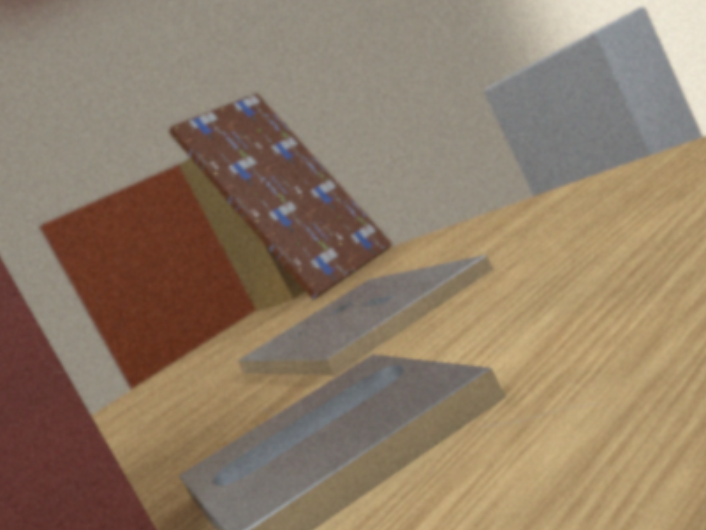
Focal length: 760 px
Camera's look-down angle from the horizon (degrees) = 7
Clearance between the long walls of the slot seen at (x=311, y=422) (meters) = 0.023
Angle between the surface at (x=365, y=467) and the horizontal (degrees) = 90
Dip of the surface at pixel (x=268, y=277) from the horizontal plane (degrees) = 90
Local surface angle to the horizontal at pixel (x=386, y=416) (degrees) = 0
